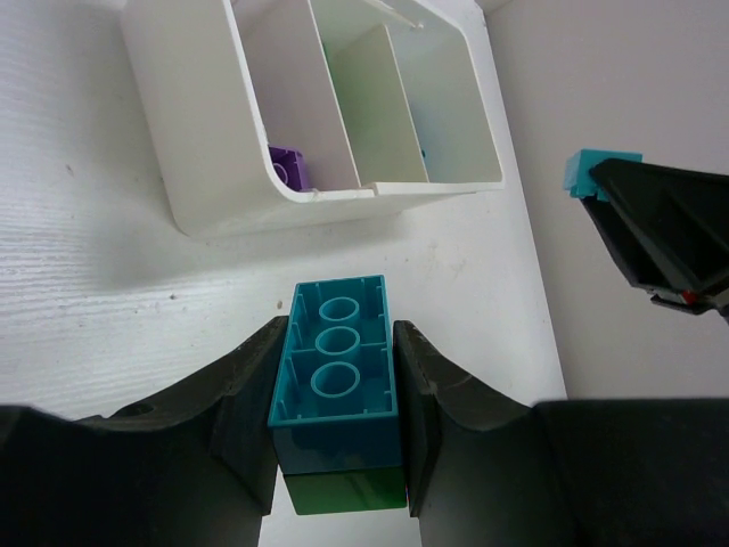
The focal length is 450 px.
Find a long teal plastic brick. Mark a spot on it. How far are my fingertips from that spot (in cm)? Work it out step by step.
Where the fingertips would meet: at (349, 328), depth ≈ 14.9 cm
Long teal plastic brick: at (333, 418), depth ≈ 10.2 cm
Ahead = object depth - fingertip depth = 10.2 - 14.9 = -4.7 cm
Right of the fingertips ≈ -0.2 cm
Down from the fingertips ≈ 1.6 cm
Total distance = sqrt(ahead^2 + right^2 + down^2) = sqrt((-4.7)^2 + (-0.2)^2 + 1.6^2) = 5.0 cm
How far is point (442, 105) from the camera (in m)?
0.387
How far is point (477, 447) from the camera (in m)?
0.046
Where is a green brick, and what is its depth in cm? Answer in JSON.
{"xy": [368, 489], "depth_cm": 11.3}
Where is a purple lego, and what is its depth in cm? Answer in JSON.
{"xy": [289, 165], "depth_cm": 24.4}
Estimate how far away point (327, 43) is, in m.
0.319
